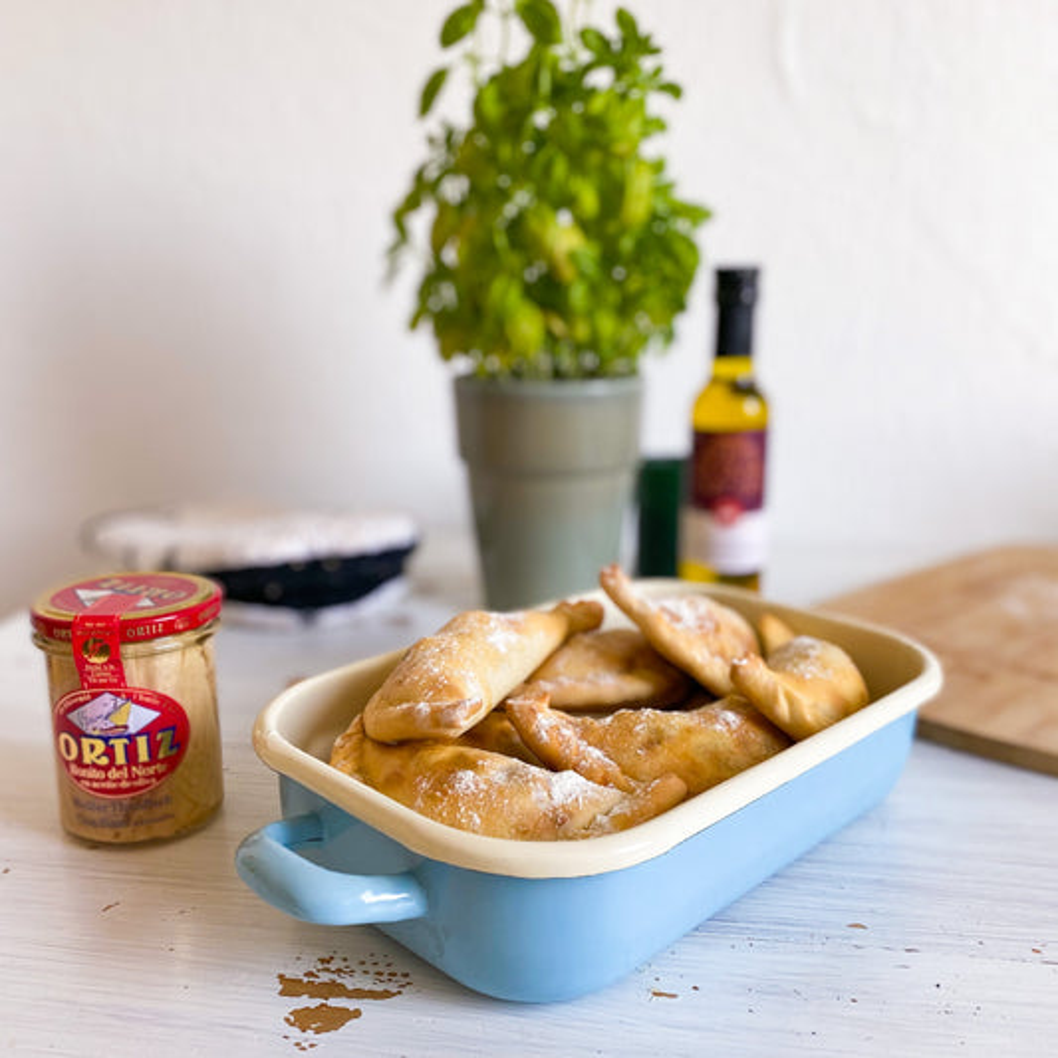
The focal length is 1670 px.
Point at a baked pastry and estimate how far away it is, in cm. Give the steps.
Pixel: (499, 789)
Edges: (332, 761), (673, 804)
Size in the image = √((673 - 332)² + (804 - 761)²) = 344 px
Real size ≈ 12.1 cm
Distance from the camera = focal length × real size / size in the image = 1670 × 12.1 / 344 = 58.7 cm
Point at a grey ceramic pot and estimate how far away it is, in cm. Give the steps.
Pixel: (548, 481)
Edges: (532, 604), (558, 382)
Size in the image = √((558 - 532)² + (604 - 382)²) = 224 px
Real size ≈ 12.4 cm
Distance from the camera = focal length × real size / size in the image = 1670 × 12.4 / 224 = 92.4 cm
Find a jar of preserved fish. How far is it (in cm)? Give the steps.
Pixel: (133, 703)
Edges: (126, 574), (141, 840)
Size in the image = √((141 - 126)² + (840 - 574)²) = 266 px
Real size ≈ 10.5 cm
Distance from the camera = focal length × real size / size in the image = 1670 × 10.5 / 266 = 65.9 cm
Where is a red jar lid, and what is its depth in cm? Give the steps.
Pixel: (132, 604)
Edges: (30, 612), (221, 600)
Size in the image = √((221 - 30)² + (612 - 600)²) = 191 px
Real size ≈ 7.6 cm
Distance from the camera = focal length × real size / size in the image = 1670 × 7.6 / 191 = 66.5 cm
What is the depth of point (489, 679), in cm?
64.7
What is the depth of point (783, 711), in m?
0.64
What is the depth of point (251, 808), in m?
0.69
